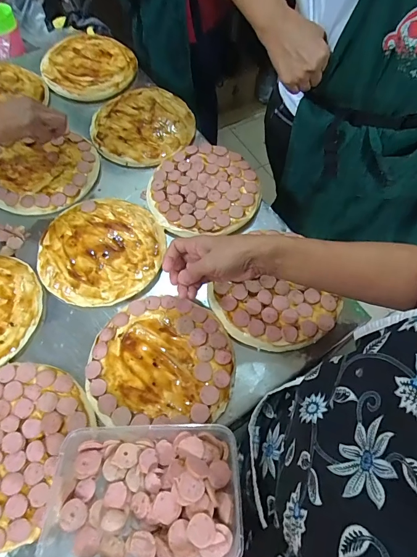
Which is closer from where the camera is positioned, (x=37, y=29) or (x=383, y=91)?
(x=383, y=91)

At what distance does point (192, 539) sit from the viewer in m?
0.296

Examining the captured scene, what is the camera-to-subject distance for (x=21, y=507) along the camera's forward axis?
0.392 metres

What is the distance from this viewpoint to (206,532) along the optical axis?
292 millimetres

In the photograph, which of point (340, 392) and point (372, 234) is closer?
point (340, 392)

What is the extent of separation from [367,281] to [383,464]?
237 millimetres

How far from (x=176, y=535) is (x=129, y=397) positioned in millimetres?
181

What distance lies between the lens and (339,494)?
8.21 inches

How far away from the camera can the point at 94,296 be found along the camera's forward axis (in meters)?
0.525

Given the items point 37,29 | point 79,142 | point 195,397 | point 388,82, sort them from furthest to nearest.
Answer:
point 37,29 > point 79,142 > point 388,82 > point 195,397

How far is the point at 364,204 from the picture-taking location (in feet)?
2.598

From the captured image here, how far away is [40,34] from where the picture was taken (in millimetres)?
884

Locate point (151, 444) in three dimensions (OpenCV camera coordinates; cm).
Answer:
(-5.8, 17.0, 35.3)

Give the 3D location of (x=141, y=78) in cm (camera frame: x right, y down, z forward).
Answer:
(-15.3, -45.9, 79.1)

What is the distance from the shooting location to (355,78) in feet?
1.779

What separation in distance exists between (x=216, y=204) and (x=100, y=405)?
36.3 cm

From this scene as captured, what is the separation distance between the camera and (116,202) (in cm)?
60.4

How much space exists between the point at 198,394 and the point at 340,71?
526 mm

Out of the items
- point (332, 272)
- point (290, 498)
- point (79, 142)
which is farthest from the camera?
point (79, 142)

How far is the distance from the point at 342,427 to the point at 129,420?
27.9cm

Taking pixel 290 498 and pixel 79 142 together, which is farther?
pixel 79 142

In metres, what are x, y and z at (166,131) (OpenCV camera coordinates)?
(-0.083, -0.292, 0.688)

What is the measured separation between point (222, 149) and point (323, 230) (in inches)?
16.34
